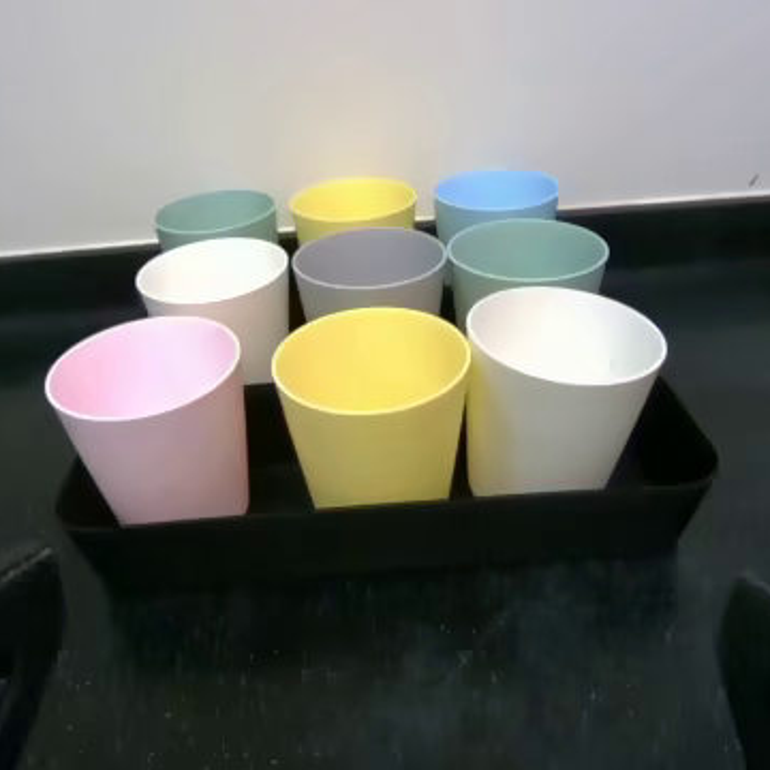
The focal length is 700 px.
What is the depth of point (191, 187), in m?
0.470
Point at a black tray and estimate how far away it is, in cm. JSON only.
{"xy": [619, 522], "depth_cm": 26.4}
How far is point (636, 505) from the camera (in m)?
0.257
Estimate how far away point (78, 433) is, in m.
0.240
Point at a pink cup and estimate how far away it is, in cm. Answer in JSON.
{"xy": [144, 383], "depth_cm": 28.1}
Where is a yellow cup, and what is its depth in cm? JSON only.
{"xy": [373, 364], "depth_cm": 28.6}
